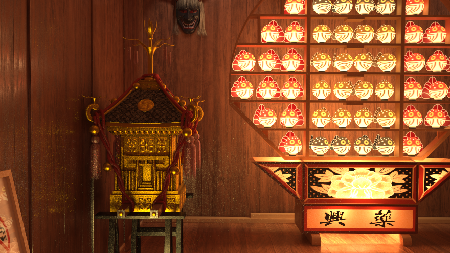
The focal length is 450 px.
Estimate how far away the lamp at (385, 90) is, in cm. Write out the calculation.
Endpoints: (390, 82), (378, 97)
True size ≈ 14.6 cm
Size in pixels = √((390 − 378)² + (97 − 82)²) = 19 px
Distance from the camera = focal length × true size ÷ size in pixels = 450 × 14.6 ÷ 19 = 345.8 cm
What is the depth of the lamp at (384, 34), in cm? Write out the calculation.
Endpoints: (375, 33), (395, 33)
True size ≈ 15.9 cm
Size in pixels = 395 − 375 = 20 px
Distance from the camera = focal length × true size ÷ size in pixels = 450 × 15.9 ÷ 20 = 357.8 cm
